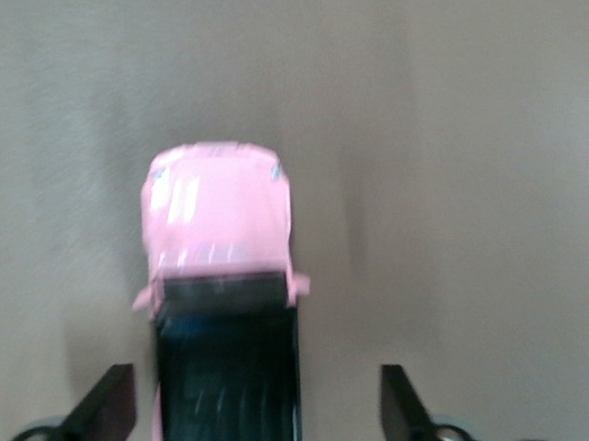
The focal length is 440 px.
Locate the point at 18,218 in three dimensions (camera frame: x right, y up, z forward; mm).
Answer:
(-99, 1, 154)

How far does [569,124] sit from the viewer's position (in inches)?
7.94

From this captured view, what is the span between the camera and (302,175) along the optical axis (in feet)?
0.577

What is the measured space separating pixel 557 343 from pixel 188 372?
17.1 cm

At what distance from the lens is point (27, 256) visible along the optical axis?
15.6cm

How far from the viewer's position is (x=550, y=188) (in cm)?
20.1

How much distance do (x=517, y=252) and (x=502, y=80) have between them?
0.253 ft

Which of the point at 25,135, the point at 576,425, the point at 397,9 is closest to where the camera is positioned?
the point at 25,135

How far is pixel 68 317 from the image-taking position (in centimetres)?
16.0

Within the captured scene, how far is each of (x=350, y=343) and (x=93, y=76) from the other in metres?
0.145

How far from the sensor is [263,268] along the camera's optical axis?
0.149 m

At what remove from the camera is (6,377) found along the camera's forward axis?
6.16 inches

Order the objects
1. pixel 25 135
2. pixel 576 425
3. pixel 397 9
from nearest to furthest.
pixel 25 135, pixel 397 9, pixel 576 425

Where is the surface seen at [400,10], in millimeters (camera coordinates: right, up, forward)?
(44, 88, 181)

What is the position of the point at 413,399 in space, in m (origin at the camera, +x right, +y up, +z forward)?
(0.034, -0.051, 0.126)

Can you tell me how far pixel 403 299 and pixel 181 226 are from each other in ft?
0.328

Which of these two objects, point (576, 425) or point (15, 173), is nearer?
point (15, 173)

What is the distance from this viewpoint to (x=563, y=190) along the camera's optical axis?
0.203 metres

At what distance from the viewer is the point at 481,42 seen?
7.47 inches

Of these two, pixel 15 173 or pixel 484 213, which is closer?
pixel 15 173

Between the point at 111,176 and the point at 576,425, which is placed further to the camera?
the point at 576,425

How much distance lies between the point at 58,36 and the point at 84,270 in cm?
8.6

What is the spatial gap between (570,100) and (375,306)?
131 millimetres
